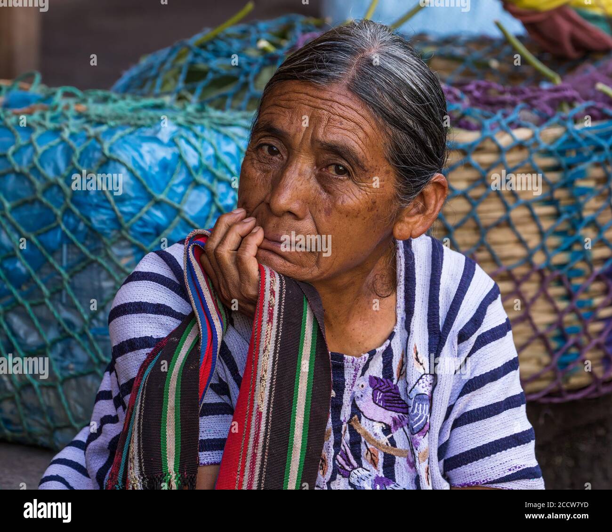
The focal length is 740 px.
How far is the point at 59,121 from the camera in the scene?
8.93 feet

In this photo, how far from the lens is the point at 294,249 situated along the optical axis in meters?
1.61

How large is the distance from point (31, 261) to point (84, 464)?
3.04 ft

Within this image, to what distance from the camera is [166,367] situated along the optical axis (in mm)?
1519

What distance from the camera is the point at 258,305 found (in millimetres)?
1530

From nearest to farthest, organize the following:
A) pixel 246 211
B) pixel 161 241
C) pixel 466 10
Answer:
pixel 246 211 < pixel 161 241 < pixel 466 10

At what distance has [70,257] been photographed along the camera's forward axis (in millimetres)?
2543

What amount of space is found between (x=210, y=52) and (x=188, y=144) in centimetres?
122

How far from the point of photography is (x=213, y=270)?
1630 millimetres

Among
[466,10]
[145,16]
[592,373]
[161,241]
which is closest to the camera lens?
[161,241]

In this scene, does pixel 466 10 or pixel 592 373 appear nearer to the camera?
pixel 592 373

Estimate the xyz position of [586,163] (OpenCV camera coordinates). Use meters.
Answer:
(1.06, -0.39, 2.80)

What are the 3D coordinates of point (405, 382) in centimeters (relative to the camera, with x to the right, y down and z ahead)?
(24, 28, 178)

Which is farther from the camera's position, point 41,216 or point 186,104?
point 186,104

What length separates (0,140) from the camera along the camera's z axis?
2615 mm

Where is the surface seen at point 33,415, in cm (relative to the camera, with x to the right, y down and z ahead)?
(-98, 54, 266)

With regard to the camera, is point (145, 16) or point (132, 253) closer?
point (132, 253)

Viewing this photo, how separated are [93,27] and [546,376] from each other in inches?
287

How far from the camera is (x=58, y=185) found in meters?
2.50

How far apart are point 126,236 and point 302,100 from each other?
1.07 metres

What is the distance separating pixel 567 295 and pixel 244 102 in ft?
5.63

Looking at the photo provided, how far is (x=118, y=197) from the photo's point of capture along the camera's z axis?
2473mm

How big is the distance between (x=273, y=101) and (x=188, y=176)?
0.96 meters
